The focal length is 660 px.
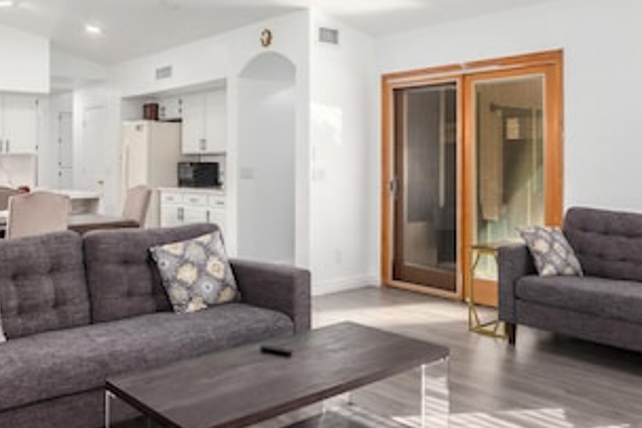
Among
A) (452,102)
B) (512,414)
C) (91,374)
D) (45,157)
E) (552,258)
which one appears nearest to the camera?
(91,374)

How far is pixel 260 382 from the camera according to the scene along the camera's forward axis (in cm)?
241

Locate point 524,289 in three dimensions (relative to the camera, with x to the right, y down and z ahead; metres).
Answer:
(1.34, 0.49, 4.42)

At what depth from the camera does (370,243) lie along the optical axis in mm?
6605

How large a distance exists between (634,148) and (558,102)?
0.69 metres

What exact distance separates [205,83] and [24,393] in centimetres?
534

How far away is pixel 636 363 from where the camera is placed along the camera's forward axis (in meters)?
4.12

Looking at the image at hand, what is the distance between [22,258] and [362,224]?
3.83 metres

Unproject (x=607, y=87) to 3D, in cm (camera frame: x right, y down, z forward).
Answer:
(211, -94, 482)

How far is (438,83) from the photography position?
5950 millimetres

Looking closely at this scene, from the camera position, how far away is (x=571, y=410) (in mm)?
3398

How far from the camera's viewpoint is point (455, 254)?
19.7 ft

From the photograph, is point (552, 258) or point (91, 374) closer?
point (91, 374)

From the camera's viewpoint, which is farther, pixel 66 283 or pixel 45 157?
pixel 45 157

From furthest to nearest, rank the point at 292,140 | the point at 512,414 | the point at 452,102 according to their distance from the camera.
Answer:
1. the point at 292,140
2. the point at 452,102
3. the point at 512,414

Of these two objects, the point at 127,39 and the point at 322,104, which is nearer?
the point at 322,104

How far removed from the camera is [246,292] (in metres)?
3.73

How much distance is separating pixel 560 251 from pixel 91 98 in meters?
7.86

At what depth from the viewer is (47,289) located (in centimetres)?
319

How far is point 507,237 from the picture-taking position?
564 cm

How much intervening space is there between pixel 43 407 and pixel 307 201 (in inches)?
142

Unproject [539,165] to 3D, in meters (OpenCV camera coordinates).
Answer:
(1.77, -0.40, 5.33)

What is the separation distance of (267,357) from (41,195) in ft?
8.50
